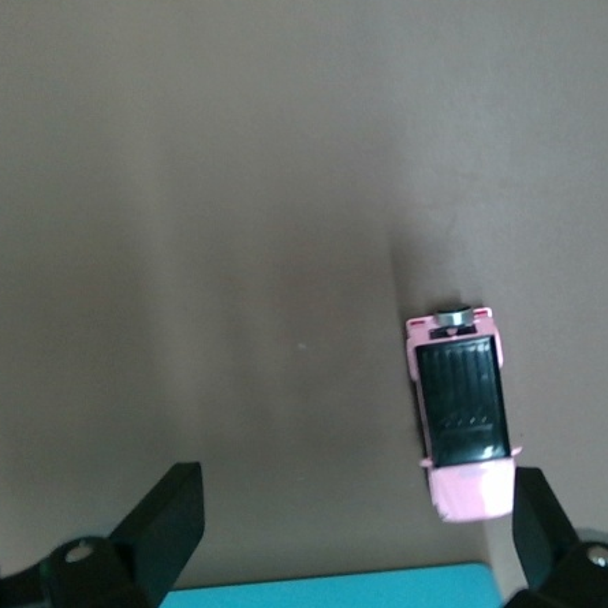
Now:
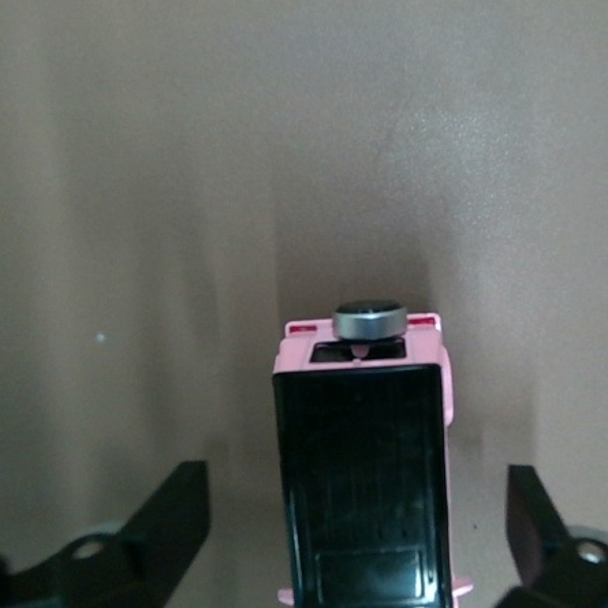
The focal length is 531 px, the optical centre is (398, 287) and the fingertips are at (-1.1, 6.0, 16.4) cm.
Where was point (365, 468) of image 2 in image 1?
[463, 387]
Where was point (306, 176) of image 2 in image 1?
[407, 244]
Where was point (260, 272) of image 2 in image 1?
[387, 296]
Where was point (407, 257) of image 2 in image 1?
[469, 285]
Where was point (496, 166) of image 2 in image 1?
[516, 227]
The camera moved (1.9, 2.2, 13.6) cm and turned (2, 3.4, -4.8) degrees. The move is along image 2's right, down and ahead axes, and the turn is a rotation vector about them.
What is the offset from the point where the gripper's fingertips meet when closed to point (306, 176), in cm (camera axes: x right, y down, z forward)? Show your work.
In image 1: (407, 244)
Lens distortion: small
With the camera's turn undone = (407, 244) rotated by (-2, -3.4, 4.8) degrees = (378, 262)
Shift in y = 262 − 176 = 86 px
Pixels from centre = 262 − 287 = -25 px
Depth = (focal length × move down − pixels from centre × move ahead) ÷ shift = (531 × 2.2 − (-25) × 13.6) ÷ 86 = (1168.2 − (-340)) ÷ 86 = 1508.2 ÷ 86 = 17.5 cm
Right of the camera = (x − centre x) × depth ÷ focal length = (306 − 398) × 17.5 ÷ 531 = -3.0 cm
Down from the camera = (y − centre y) × depth ÷ focal length = (176 − 287) × 17.5 ÷ 531 = -3.7 cm
From the fingertips = (right, down, depth) − fingertips = (-3.0, -3.7, 17.5) − (-1.1, 6.0, 16.4) = (-1.9, -9.7, 1.1) cm
Between the fingers? no
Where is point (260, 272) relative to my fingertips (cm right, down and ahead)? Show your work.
In image 1: (387, 296)
Lens distortion: small
With the camera's turn undone = (387, 296) rotated by (-2, -3.4, 4.8) degrees = (354, 312)
Shift in x = 354 − 260 = 94 px
Pixels from centre = 354 − 398 = -44 px
Depth = (focal length × move right − pixels from centre × move ahead) ÷ shift = (531 × 1.9 − (-44) × 13.6) ÷ 94 = (1008.9 − (-598.4)) ÷ 94 = 1607.3 ÷ 94 = 17.1 cm
Right of the camera = (x − centre x) × depth ÷ focal length = (260 − 398) × 17.1 ÷ 531 = -4.4 cm
Down from the camera = (y − centre y) × depth ÷ focal length = (272 − 287) × 17.1 ÷ 531 = -0.5 cm
From the fingertips = (right, down, depth) − fingertips = (-4.4, -0.5, 17.1) − (-1.1, 6.0, 16.4) = (-3.3, -6.5, 0.7) cm
Between the fingers? no
